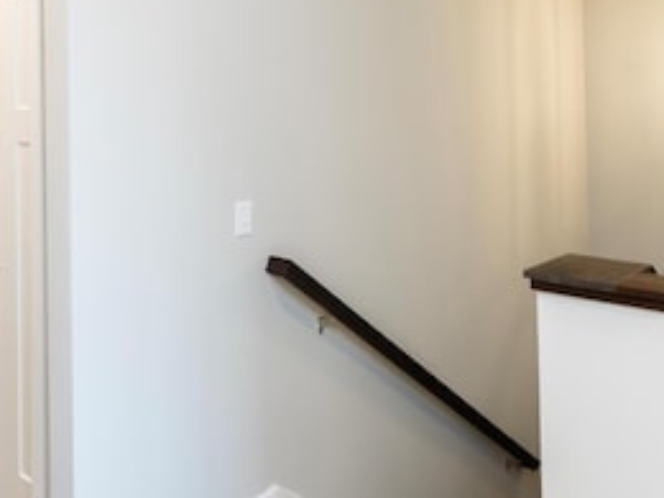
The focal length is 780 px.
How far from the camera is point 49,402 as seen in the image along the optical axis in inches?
92.5

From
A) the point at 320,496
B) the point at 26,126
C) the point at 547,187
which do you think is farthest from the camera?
the point at 547,187

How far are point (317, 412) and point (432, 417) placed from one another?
2.87 ft

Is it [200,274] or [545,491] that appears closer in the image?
[545,491]

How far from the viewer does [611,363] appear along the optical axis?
1.91 meters

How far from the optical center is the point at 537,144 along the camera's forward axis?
4.36 metres

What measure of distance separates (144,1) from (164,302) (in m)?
0.92

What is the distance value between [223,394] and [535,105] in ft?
8.39

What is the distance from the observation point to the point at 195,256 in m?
2.49

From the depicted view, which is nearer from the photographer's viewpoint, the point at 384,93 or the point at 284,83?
the point at 284,83

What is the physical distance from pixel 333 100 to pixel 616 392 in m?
1.53

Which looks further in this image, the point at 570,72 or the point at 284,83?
the point at 570,72

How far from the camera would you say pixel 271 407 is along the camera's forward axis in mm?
2830

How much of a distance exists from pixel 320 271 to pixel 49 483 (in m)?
1.15

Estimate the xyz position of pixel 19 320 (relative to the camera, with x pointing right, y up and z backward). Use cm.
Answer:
(-106, -23, -263)

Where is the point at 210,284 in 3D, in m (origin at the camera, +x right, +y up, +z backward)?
(-0.40, -0.11, -2.55)

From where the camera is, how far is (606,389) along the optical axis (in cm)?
192

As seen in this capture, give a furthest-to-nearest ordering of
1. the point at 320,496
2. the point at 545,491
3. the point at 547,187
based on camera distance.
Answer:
the point at 547,187 > the point at 320,496 > the point at 545,491

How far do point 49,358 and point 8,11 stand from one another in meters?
1.16

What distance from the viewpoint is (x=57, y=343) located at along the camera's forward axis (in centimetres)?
222

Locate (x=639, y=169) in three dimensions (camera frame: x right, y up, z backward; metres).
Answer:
(1.79, 0.48, -4.67)

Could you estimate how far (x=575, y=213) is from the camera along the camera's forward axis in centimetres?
477

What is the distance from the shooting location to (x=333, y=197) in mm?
3006
